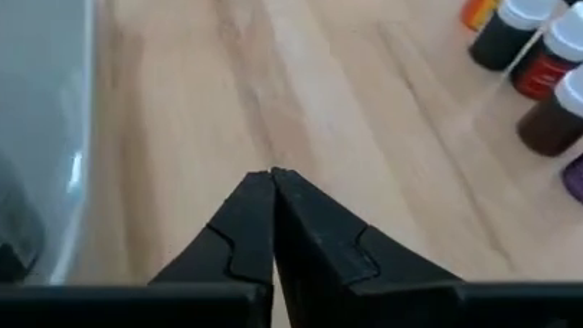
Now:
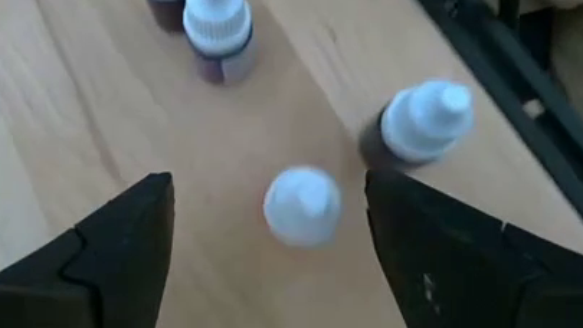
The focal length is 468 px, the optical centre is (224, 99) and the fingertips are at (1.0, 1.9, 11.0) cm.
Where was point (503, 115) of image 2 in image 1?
out of view
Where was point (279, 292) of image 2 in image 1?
out of view
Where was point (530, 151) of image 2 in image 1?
out of view
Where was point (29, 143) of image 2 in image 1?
[419, 204]
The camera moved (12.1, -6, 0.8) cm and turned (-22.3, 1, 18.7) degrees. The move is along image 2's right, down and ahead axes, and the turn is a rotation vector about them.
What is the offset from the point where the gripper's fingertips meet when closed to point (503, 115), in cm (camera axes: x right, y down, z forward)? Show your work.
Match in image 1: out of view, so can't triangulate
Depth ≈ 14.3 cm
Right of the camera = (x - centre x) · depth / focal length = (503 - 224) · 14.3 / 468 = 8.5 cm
Down from the camera = (y - centre y) · depth / focal length = (115 - 99) · 14.3 / 468 = 0.5 cm
Offset = (right, down, depth) - fingertips = (8.5, 0.5, 14.3) - (1.0, 1.9, 11.0) = (7.5, -1.4, 3.3) cm
Between the fingers? no
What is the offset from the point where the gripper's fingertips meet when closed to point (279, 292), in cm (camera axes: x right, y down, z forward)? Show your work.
Match in image 1: out of view, so can't triangulate
Depth ≈ 13.0 cm
Right of the camera = (x - centre x) · depth / focal length = (279 - 224) · 13.0 / 468 = 1.5 cm
Down from the camera = (y - centre y) · depth / focal length = (292 - 99) · 13.0 / 468 = 5.4 cm
Offset = (right, down, depth) - fingertips = (1.5, 5.4, 13.0) - (1.0, 1.9, 11.0) = (0.5, 3.5, 2.0) cm
Between the fingers? no
